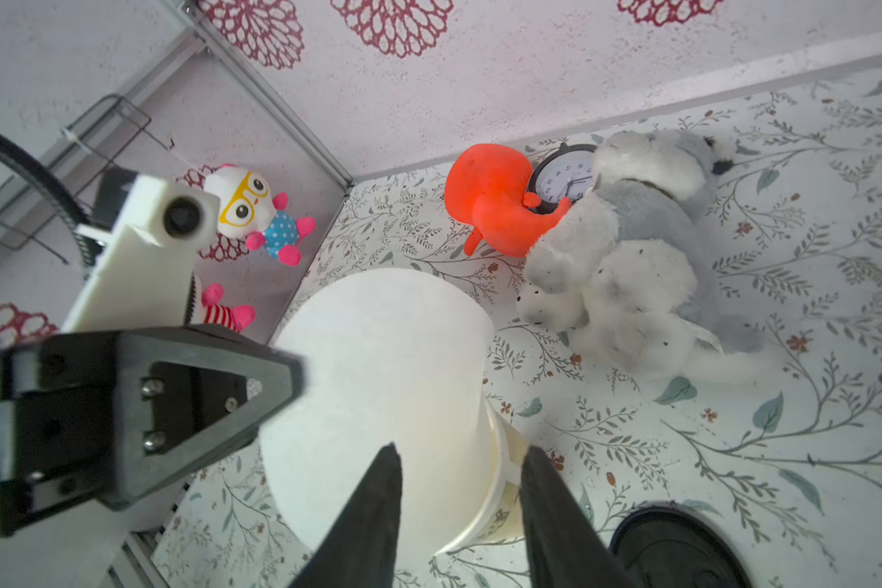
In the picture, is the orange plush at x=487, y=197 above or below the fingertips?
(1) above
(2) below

(1)

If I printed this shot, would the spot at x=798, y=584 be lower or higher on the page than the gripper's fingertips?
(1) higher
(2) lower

(2)

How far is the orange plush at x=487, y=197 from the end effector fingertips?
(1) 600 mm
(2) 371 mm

(2)

